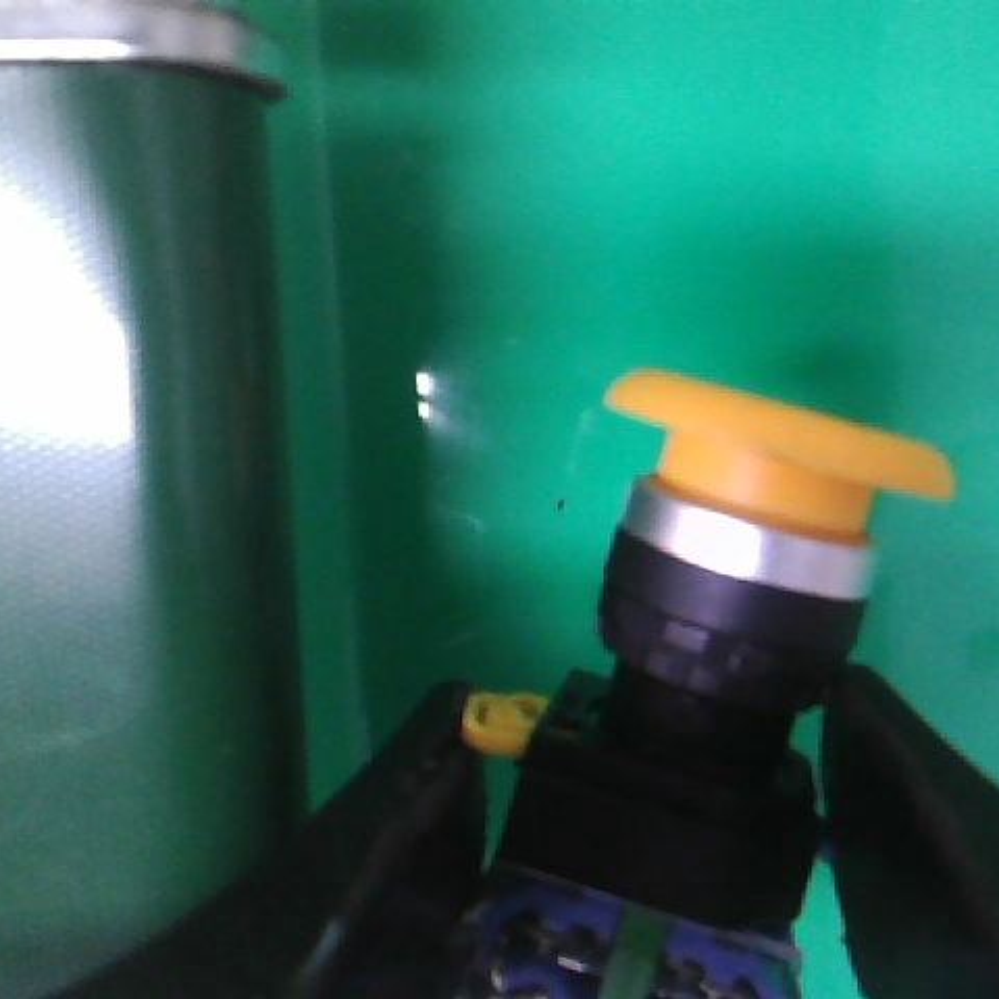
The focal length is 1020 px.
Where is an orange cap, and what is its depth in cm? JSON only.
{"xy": [800, 469], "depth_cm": 10.4}
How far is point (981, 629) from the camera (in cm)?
17.7
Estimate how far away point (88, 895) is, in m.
0.103
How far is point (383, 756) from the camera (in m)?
0.096
